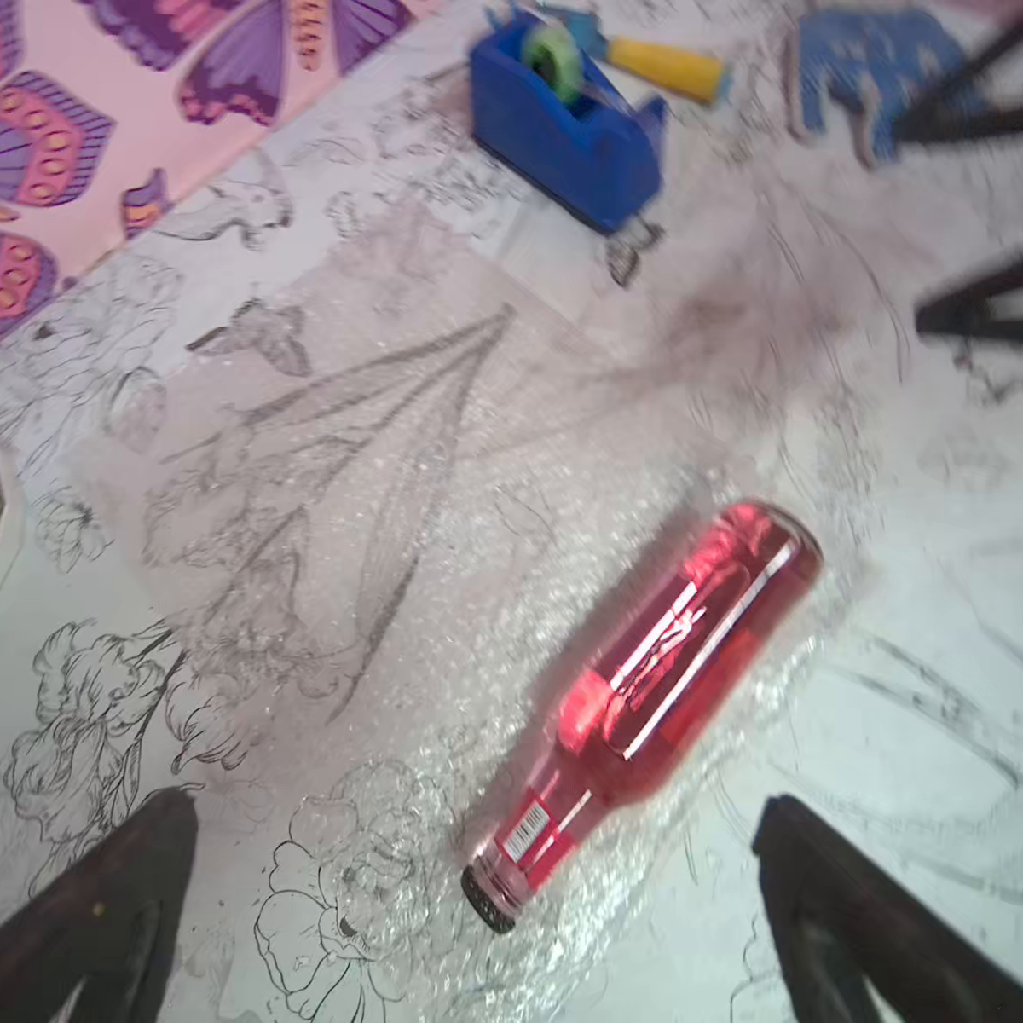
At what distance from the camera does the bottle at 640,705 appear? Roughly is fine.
0.25 metres
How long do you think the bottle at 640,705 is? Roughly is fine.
0.21 metres
